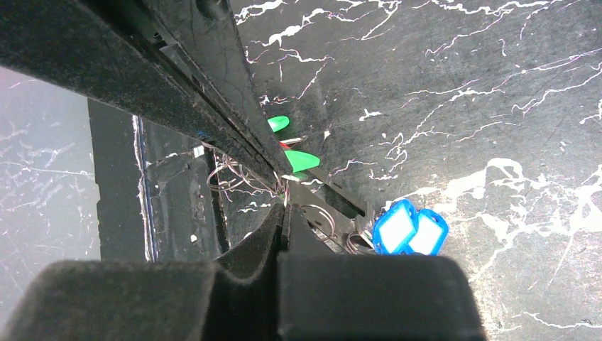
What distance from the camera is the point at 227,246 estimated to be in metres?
0.249

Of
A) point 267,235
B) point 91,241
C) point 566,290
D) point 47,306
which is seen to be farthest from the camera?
point 91,241

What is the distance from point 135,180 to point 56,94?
0.151 m

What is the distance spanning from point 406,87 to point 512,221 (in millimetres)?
115

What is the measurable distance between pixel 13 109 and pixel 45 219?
0.459 feet

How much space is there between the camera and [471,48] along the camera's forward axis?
0.219 metres

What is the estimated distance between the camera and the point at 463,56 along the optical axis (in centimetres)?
21.9

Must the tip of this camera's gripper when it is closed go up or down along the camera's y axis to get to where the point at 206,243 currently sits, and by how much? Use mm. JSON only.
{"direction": "down", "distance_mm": 40}

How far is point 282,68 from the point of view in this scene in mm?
257

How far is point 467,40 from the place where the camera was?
22.0 centimetres

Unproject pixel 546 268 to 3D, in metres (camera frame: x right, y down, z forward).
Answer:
(0.151, 0.059, 0.187)

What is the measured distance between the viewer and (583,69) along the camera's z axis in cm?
19.8

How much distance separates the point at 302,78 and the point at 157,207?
16.7cm

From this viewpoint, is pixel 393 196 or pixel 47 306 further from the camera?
pixel 393 196

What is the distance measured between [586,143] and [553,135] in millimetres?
18

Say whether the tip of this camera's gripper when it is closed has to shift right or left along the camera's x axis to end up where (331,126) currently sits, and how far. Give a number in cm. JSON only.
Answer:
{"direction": "right", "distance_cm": 3.1}

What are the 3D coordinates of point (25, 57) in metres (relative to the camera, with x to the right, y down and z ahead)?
(-0.052, -0.022, 0.057)

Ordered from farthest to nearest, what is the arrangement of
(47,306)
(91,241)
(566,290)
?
(91,241) > (566,290) > (47,306)

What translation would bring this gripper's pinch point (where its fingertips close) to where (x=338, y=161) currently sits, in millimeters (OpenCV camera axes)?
(36, -27, 83)

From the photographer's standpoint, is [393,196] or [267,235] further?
[393,196]

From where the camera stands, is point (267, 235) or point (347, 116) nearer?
point (267, 235)

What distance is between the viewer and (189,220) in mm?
261

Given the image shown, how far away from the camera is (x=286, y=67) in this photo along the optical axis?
0.256 metres

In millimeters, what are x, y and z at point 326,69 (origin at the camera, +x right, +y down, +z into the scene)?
(20, -84, 246)

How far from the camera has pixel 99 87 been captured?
71 millimetres

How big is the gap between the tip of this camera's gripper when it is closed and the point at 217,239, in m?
0.125

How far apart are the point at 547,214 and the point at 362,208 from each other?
115 millimetres
